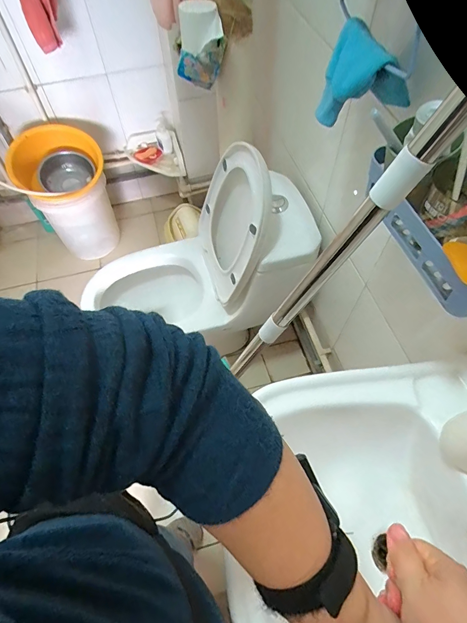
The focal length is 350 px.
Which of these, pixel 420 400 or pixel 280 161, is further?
pixel 280 161

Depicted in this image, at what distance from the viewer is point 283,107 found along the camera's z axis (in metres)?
1.123

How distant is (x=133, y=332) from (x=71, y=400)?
0.134ft

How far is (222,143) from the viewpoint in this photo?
1.206 metres

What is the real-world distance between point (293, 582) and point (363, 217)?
29.0 centimetres

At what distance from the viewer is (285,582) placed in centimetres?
20.9

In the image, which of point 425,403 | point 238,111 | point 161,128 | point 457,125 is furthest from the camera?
point 161,128

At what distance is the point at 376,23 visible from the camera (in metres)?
0.615

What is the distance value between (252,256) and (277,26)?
2.025 ft

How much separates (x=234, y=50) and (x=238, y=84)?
3.95 inches

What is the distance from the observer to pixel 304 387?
1.743 ft

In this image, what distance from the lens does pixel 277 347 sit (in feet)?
4.679

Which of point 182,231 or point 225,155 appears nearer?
point 225,155

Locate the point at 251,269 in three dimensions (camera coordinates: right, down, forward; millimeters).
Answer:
(45, -105, 903)

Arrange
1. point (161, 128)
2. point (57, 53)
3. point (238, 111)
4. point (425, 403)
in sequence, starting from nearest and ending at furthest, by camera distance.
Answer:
1. point (425, 403)
2. point (238, 111)
3. point (57, 53)
4. point (161, 128)

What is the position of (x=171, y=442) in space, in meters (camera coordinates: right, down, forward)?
(-0.028, 0.058, 0.156)

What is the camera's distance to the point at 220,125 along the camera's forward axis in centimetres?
112.8

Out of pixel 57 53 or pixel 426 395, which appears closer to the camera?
pixel 426 395

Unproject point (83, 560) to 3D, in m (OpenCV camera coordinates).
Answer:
(-0.121, 0.202, 0.282)

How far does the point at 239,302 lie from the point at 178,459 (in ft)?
2.836

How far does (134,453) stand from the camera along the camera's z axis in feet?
0.485

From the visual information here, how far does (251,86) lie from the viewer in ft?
3.335

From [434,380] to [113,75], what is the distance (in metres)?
1.590
